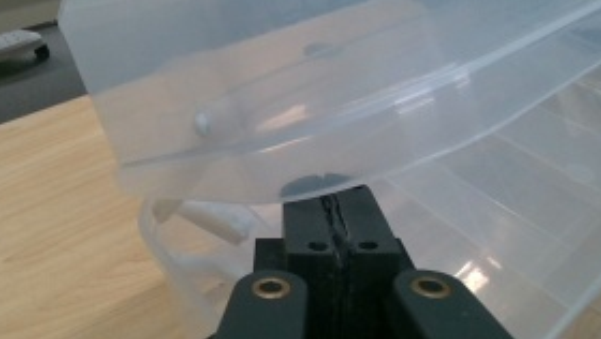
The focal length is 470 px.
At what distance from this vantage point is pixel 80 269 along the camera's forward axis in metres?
0.31

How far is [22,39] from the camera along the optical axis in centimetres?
166.0

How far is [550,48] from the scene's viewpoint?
11.6 centimetres

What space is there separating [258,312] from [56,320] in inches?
10.63

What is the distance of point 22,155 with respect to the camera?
1.319 feet

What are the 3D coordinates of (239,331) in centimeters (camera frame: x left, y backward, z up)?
(0.8, -6.2, -2.2)

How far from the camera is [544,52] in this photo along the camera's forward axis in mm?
114

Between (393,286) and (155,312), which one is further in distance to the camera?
(155,312)

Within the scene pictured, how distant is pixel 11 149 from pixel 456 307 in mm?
445

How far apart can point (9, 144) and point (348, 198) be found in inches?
16.57

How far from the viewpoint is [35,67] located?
66.97 inches

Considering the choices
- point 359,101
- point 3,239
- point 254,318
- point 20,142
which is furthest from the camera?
point 20,142

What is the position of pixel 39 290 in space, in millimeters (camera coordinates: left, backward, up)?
(174, -296, -81)

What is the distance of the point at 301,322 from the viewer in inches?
2.51

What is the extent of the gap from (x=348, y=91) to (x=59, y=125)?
42.0 centimetres

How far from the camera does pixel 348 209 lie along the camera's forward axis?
0.09 metres

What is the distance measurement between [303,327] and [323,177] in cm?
4.1

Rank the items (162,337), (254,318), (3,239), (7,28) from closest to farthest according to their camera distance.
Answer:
(254,318), (162,337), (3,239), (7,28)

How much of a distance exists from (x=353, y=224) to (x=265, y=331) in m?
0.03

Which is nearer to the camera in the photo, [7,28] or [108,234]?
[108,234]

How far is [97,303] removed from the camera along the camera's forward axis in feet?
0.95

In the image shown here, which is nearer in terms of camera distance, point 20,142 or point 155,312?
point 155,312

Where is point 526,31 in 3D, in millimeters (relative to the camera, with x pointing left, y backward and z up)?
(-53, -113, 32)
